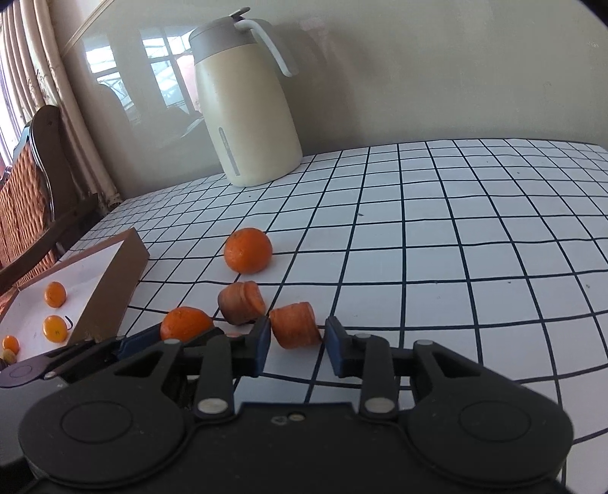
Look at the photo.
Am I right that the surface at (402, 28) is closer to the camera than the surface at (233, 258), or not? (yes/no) No.
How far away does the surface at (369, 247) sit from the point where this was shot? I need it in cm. 23.2 cm.
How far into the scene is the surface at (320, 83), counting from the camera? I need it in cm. 41.4 cm.
